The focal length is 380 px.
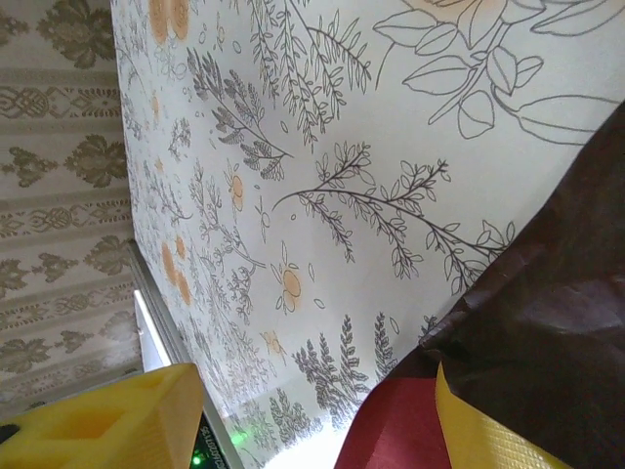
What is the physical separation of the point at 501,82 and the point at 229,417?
0.286 m

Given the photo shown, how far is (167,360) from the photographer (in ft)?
1.492

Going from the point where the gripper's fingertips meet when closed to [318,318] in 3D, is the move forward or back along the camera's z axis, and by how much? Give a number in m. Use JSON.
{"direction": "forward", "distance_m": 0.055}

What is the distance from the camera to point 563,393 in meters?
0.070

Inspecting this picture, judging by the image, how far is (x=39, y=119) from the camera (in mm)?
404

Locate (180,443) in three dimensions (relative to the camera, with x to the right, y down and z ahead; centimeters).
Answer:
(-2.9, 4.4, 8.0)

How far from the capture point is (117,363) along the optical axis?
2.117 feet

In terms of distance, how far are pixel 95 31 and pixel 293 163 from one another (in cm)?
38.1

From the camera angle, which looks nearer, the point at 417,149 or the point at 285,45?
the point at 417,149

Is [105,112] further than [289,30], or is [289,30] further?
[105,112]

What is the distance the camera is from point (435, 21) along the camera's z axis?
8.3cm

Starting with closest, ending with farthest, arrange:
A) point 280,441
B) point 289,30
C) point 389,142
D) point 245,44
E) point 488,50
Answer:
point 488,50 → point 389,142 → point 289,30 → point 245,44 → point 280,441

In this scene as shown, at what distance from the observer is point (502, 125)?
7.5 cm

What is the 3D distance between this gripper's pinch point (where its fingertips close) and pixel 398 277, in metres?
0.035

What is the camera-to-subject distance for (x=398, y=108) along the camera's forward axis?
0.314 ft

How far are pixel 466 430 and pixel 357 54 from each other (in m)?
0.095

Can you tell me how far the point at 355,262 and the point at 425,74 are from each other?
0.059m

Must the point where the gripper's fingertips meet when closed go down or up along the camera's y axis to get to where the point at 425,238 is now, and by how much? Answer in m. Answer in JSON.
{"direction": "up", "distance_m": 0.034}

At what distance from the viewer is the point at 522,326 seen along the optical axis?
3.05 inches

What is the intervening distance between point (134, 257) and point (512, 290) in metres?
0.531

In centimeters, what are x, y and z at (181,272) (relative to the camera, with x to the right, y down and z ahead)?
(-11.1, 3.1, 31.5)

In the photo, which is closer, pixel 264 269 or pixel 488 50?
pixel 488 50

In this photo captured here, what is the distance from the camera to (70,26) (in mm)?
378

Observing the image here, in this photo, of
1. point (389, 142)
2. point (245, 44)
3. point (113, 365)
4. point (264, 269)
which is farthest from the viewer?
point (113, 365)

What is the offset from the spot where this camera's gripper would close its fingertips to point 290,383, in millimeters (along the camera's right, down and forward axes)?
(-13, 36, 88)

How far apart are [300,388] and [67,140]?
1.362 feet

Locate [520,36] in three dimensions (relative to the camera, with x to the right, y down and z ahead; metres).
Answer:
(0.038, -0.036, 0.069)
